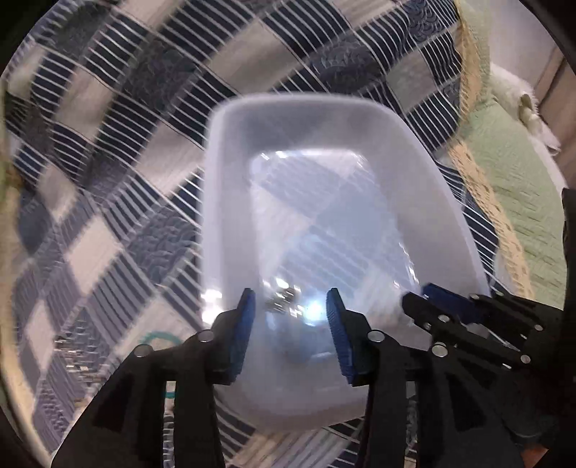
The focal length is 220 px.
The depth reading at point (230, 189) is 16.5 cm.
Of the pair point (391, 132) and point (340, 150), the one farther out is point (340, 150).
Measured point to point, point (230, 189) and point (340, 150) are 16.4 cm apart.
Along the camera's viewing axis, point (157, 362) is 6.4 cm out.
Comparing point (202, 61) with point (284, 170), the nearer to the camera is point (202, 61).
